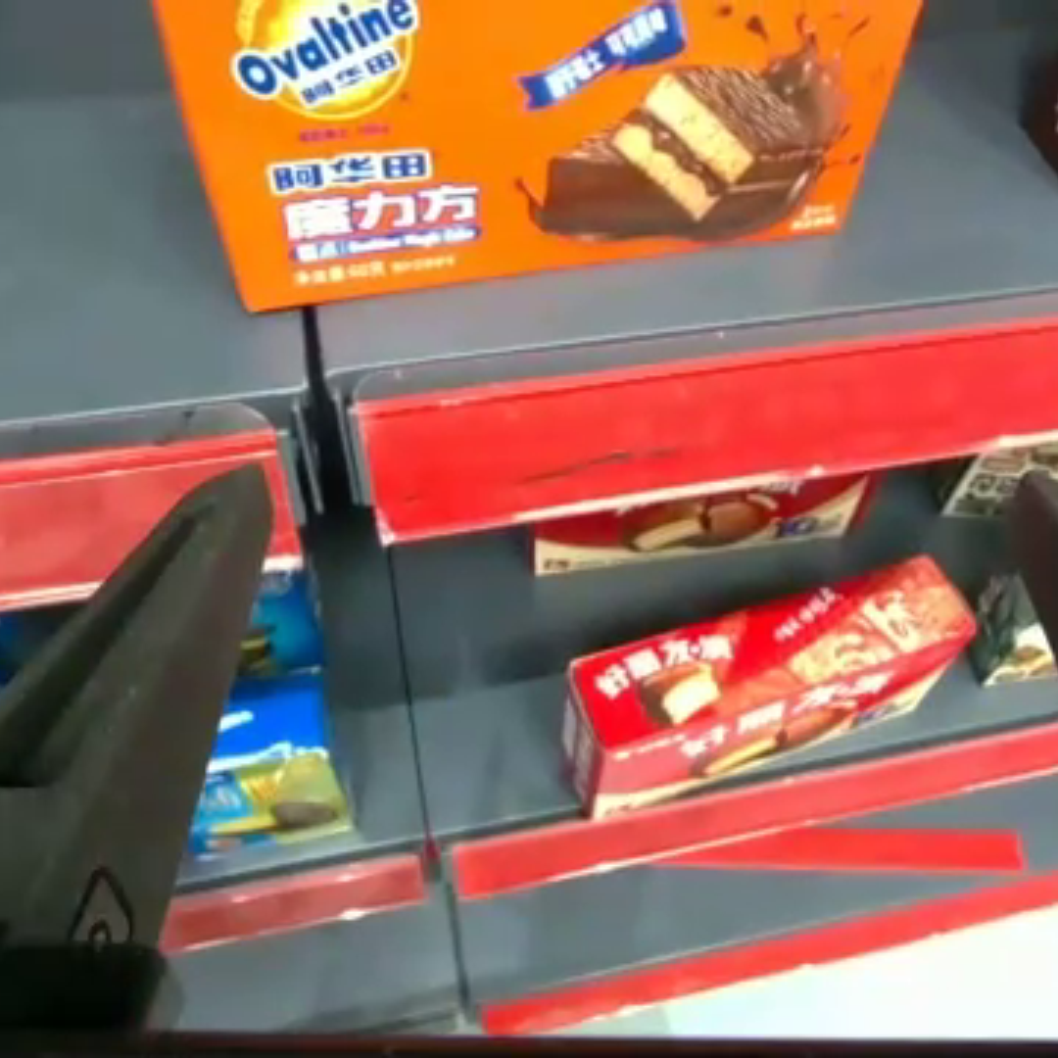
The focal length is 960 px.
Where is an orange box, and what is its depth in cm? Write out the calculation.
Position in the image: (521, 133)
Opposite edges: (195, 155), (865, 155)
Span in pixels = 865 - 195 = 670 px
Physical span: about 17.3 cm
Depth = focal length * physical span / span in pixels = 960 * 17.3 / 670 = 24.8 cm
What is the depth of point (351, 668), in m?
0.633
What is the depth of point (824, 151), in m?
0.260
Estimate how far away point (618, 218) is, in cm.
26.2
